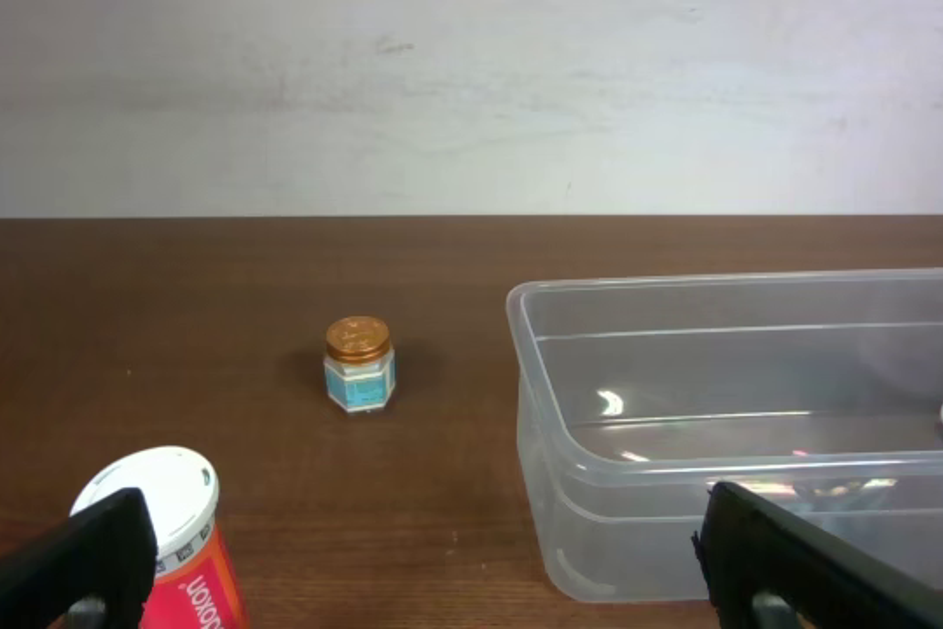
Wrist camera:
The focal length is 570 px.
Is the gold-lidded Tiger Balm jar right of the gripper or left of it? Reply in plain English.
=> Left for the gold-lidded Tiger Balm jar.
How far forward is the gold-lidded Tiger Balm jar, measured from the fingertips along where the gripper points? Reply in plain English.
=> 8.7 inches.
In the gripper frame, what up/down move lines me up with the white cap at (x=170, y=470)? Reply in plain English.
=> It's 1.6 inches down in the gripper's frame.
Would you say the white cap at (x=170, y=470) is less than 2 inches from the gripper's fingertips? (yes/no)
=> no
